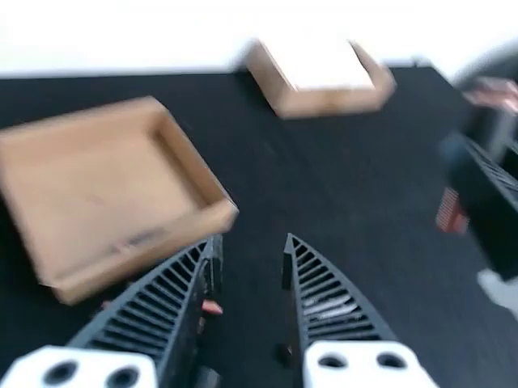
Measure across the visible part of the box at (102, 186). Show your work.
Physical size ≈ 16.6 cm
Edges: (18, 226), (191, 144)
Size in pixels = √((191 - 18)² + (226 - 144)²) = 191 px
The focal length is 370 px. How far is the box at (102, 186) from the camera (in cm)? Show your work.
Distance = focal length × physical size / size in pixels = 370 × 16.6 / 191 = 32.2 cm
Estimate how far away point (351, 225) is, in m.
0.403
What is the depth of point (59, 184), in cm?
32.6
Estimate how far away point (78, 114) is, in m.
0.390
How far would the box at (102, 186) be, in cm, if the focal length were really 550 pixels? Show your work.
Distance = focal length × physical size / size in pixels = 550 × 16.6 / 191 = 47.8 cm
